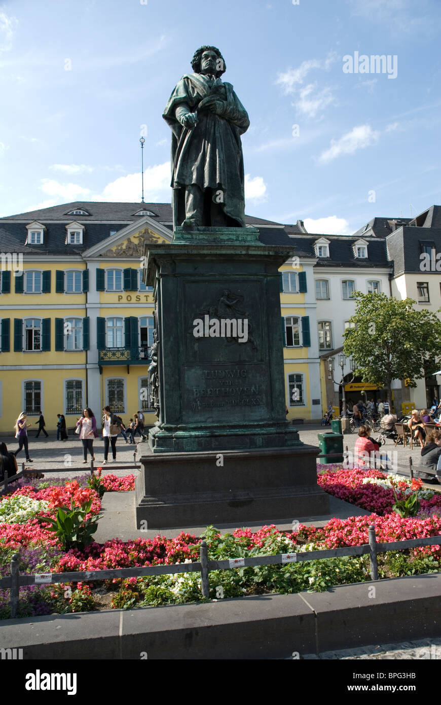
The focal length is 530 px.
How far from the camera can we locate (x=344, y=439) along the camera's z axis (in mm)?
21281

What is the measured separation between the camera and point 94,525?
486 centimetres

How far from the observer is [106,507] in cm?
675

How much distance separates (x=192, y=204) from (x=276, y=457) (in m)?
3.30

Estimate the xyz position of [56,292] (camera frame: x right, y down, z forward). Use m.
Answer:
(-9.81, -3.56, 31.91)

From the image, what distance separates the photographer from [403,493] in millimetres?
6266

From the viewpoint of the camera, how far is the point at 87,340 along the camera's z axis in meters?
31.8

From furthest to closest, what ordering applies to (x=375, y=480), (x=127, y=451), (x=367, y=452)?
1. (x=127, y=451)
2. (x=367, y=452)
3. (x=375, y=480)

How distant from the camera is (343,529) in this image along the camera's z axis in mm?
4914

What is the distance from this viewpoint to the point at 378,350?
28984 mm

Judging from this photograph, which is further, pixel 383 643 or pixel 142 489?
pixel 142 489

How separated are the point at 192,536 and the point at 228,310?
2.55 metres

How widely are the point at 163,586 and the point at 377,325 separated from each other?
86.9 ft

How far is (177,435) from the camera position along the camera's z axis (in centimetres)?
577

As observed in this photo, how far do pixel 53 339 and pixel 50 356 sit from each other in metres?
1.01

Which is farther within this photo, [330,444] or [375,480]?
[330,444]

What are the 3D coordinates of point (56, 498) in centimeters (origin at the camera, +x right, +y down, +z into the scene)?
(-155, 138, 504)

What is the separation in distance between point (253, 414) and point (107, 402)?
26433mm

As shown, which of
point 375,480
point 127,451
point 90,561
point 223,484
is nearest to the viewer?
point 90,561

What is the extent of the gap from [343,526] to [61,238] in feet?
104

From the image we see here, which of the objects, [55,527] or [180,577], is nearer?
[180,577]

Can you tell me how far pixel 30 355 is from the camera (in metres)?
31.3

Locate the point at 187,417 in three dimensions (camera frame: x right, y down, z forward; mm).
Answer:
(-364, 725, 5941)
